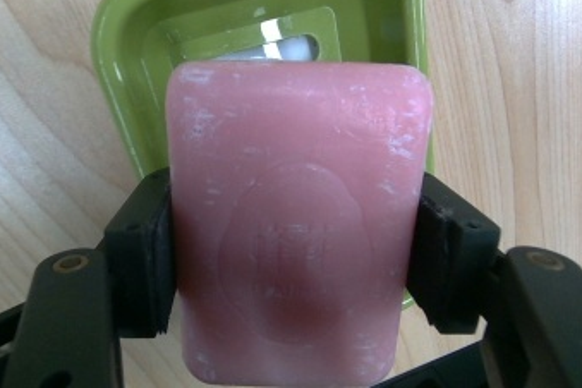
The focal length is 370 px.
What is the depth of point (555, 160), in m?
0.17
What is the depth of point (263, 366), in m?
0.09
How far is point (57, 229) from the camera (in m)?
0.14
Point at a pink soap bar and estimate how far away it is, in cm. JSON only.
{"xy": [297, 136], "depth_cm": 7.2}
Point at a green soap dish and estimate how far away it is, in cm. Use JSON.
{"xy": [174, 19], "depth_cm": 11.5}
